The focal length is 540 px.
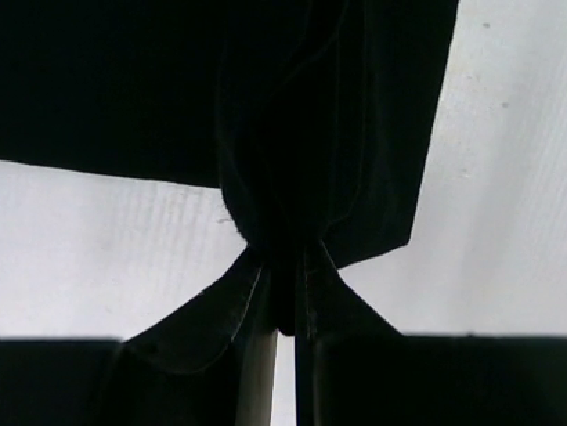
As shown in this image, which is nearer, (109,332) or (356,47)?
(356,47)

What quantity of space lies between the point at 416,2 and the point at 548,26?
65 millimetres

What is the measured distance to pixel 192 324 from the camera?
84 mm

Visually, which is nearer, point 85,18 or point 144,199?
point 85,18

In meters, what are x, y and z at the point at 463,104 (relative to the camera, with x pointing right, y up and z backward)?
(0.086, 0.052, -0.251)

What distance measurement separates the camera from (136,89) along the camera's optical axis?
231mm

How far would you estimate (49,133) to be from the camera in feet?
0.781

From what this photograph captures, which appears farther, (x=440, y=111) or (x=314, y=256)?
(x=440, y=111)

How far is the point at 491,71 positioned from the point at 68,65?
0.189 metres

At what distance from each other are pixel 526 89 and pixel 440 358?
9.89 inches

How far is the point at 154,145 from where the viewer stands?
24.2 cm

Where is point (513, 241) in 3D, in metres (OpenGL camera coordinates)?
(0.121, -0.015, -0.280)

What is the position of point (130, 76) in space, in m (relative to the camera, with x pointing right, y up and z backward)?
(-0.065, 0.058, -0.229)

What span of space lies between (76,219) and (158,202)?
3.9 centimetres

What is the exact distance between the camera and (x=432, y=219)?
0.272 meters

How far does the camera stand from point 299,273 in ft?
0.361

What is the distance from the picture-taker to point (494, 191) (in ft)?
0.880

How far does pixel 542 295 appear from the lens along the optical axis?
294 millimetres

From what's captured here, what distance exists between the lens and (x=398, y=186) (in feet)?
0.842

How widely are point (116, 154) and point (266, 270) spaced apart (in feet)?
0.500

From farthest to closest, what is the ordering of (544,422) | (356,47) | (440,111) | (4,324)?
(4,324) → (440,111) → (356,47) → (544,422)

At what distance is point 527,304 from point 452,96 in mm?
128

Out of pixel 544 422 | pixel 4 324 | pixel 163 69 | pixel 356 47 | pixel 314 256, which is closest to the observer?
pixel 544 422
